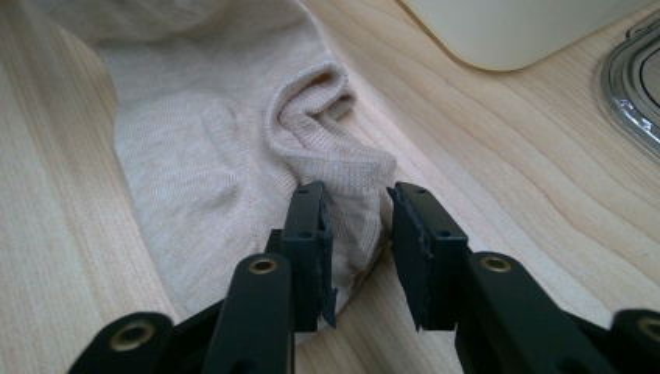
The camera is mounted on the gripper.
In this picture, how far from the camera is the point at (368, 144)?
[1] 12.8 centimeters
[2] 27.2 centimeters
1
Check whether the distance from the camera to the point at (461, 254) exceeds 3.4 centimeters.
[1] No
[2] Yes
2
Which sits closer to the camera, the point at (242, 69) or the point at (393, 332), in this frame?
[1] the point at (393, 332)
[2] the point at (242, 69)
1
